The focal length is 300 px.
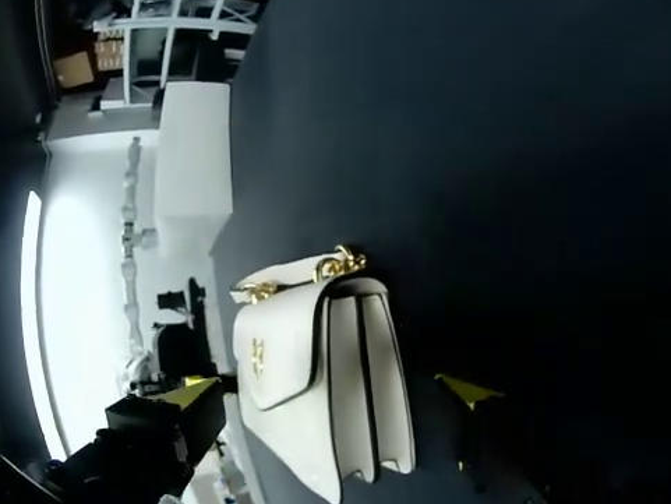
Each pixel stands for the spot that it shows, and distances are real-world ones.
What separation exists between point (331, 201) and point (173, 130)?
43.1cm

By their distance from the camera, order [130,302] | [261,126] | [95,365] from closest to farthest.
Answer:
[261,126] < [130,302] < [95,365]

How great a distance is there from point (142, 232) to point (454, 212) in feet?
7.194

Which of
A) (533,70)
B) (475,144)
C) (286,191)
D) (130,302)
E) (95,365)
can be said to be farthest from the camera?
(95,365)

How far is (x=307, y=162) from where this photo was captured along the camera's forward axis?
256mm

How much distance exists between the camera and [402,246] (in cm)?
16.4

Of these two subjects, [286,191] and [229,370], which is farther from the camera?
[229,370]

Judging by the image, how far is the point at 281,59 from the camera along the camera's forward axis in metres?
0.309

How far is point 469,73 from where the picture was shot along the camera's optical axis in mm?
114

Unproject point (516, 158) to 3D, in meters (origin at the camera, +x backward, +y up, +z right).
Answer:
(-0.101, 0.040, 0.075)

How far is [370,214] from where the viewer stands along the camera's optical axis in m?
0.186

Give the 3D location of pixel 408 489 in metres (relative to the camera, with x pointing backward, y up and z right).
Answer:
(-0.151, -0.162, 0.052)

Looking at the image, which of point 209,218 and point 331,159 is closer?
point 331,159

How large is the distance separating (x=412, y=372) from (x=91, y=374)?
10.087ft

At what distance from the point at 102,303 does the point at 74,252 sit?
624 millimetres

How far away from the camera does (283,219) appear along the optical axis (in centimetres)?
30.7

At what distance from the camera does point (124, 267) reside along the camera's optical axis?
1.687 meters

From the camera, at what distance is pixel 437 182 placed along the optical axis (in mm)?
140

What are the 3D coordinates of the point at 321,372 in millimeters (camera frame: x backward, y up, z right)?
(-139, -60, -7)

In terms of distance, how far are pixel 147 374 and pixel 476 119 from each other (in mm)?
473

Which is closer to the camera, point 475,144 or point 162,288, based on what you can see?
point 475,144

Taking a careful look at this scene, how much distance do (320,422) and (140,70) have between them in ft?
12.854

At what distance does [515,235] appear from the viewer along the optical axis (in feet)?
0.346
